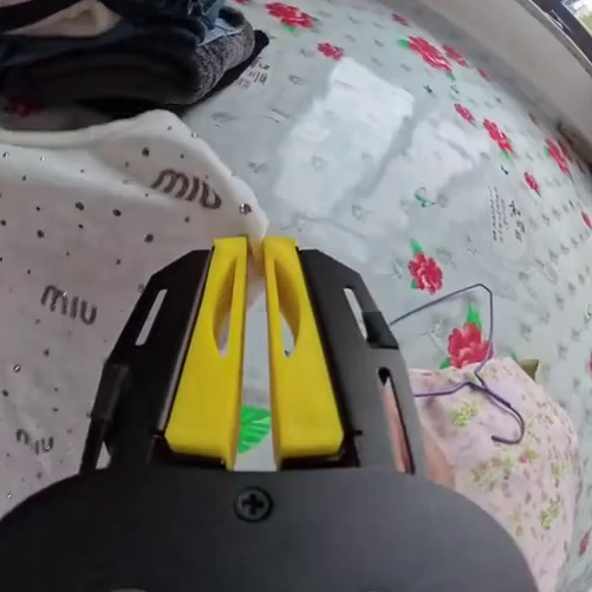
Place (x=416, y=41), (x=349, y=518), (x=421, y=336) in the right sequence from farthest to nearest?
(x=416, y=41)
(x=421, y=336)
(x=349, y=518)

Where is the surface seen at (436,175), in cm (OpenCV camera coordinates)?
(30.8, -24.5, 65.0)

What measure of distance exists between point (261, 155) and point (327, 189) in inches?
4.78

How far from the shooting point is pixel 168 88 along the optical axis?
33.1 centimetres

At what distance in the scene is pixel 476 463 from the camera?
12.67 inches

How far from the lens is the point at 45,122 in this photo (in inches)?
14.00

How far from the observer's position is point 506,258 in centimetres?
67.1

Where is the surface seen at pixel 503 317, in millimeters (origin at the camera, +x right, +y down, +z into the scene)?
(423, 54, 613)

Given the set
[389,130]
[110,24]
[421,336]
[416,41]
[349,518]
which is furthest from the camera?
[416,41]

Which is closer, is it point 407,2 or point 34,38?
point 34,38

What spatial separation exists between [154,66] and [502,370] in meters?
0.615

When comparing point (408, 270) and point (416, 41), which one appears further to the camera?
point (416, 41)

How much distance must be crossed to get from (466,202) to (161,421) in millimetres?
759

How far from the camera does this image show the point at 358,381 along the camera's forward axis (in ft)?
0.244

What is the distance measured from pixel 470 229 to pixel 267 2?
73.5cm

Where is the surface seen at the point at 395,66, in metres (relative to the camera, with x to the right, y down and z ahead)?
(0.288, -0.589, 0.729)

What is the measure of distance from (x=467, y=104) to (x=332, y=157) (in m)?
0.619

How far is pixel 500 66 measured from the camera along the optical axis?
1.044 meters

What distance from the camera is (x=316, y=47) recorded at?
629 millimetres

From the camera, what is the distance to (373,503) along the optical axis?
5.1cm

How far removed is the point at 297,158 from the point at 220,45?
22.1 cm

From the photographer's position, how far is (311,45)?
62.7cm

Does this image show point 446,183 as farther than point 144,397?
Yes
